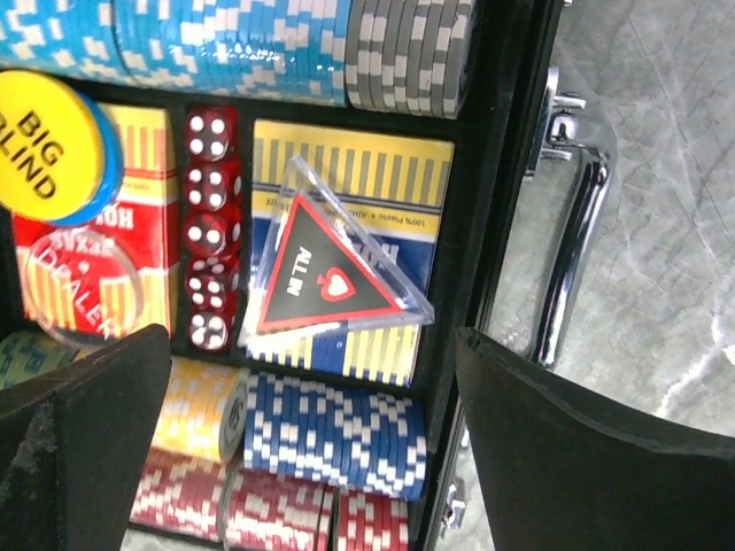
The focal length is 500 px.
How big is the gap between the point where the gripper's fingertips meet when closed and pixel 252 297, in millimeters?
38

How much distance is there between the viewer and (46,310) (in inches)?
7.64

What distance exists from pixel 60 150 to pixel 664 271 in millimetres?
222

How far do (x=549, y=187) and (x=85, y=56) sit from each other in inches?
6.37

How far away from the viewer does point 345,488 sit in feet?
0.673

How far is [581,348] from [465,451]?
0.228ft

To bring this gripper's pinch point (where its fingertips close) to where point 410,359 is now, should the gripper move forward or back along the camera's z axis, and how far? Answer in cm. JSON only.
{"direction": "forward", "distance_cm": 3.7}

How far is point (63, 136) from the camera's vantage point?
0.159m

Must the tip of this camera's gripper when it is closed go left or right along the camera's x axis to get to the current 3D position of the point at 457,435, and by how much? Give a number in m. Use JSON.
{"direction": "right", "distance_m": 0.050}

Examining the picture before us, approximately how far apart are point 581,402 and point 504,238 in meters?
0.076

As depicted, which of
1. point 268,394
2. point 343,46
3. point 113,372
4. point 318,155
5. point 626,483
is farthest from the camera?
point 268,394

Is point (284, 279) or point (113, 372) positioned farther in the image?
point (284, 279)

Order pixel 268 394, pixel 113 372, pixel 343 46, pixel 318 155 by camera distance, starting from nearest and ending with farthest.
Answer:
pixel 113 372 < pixel 343 46 < pixel 318 155 < pixel 268 394

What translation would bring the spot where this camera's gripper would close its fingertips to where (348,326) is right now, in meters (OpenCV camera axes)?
(0.010, 0.000, 0.025)

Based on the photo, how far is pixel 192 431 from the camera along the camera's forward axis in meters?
0.188

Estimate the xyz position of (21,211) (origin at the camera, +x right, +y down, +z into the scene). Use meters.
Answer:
(-0.125, -0.023, 0.169)

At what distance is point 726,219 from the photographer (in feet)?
0.609

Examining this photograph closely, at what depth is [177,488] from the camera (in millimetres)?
202

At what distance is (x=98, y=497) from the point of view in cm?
9.9

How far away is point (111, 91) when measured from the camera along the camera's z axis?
167 millimetres

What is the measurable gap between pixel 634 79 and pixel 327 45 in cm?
10.7

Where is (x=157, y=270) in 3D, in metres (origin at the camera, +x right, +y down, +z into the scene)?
(-0.081, -0.002, 0.185)

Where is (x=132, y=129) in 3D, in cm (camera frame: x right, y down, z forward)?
(-8.2, -5.1, 16.8)

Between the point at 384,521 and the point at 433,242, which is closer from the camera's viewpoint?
the point at 433,242

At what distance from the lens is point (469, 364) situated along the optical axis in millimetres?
135

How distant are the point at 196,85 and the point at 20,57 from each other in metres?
0.059

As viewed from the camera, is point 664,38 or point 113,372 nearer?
point 113,372
